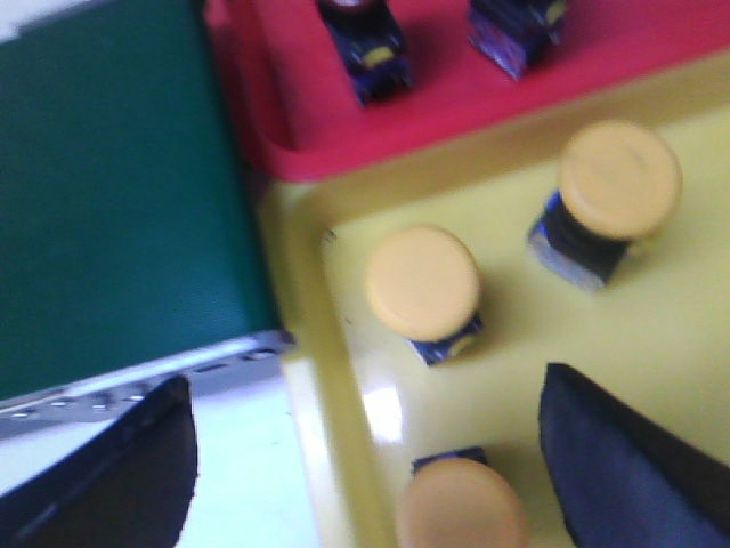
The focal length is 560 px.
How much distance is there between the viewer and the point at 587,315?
248mm

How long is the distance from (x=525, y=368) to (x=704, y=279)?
8.7cm

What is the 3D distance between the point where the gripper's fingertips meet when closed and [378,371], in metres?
0.137

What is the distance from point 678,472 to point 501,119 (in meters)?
0.190

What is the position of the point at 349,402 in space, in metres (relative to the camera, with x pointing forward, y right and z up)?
(0.244, -0.005, -0.061)

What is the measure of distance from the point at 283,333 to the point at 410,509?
0.235 feet

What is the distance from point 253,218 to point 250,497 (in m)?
0.126

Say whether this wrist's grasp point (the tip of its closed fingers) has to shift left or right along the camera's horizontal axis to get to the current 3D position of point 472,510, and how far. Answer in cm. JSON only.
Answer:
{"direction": "right", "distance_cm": 2.9}

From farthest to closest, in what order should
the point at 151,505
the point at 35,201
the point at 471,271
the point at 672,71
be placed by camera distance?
the point at 672,71 → the point at 35,201 → the point at 471,271 → the point at 151,505

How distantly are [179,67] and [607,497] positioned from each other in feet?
0.681

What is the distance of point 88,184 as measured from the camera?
217mm

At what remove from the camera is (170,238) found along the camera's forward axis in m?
0.206

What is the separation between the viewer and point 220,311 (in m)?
0.197

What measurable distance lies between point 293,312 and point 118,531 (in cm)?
15.3

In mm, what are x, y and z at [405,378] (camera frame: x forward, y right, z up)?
(250, 20, -52)

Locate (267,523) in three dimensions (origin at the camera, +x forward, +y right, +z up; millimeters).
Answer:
(245, -41, -114)

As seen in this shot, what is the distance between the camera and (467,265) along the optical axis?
182mm

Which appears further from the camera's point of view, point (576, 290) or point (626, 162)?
point (576, 290)

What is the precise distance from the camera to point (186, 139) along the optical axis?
0.215 meters

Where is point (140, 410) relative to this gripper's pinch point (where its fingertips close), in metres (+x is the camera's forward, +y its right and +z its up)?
(-0.020, -0.041, 0.006)

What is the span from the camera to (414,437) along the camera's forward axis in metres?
0.243

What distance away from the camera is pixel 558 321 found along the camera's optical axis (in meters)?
0.248

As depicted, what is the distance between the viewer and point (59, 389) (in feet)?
0.654

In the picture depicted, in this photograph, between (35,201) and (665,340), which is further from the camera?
(665,340)

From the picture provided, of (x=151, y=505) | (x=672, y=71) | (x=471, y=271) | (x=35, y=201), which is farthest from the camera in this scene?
(x=672, y=71)

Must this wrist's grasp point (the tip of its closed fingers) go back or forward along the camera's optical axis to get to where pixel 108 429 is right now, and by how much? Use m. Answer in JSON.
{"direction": "back", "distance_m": 0.025}

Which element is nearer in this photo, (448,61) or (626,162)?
(626,162)
